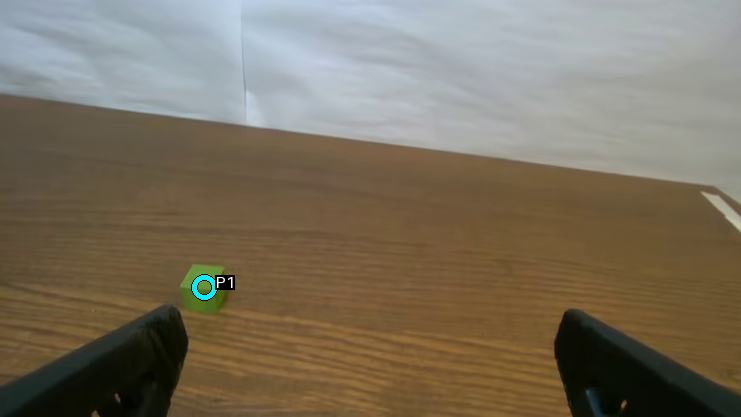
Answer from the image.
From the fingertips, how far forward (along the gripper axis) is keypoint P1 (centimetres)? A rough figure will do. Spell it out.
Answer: Sixteen centimetres
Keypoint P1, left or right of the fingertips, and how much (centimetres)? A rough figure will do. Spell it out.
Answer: Left by thirteen centimetres
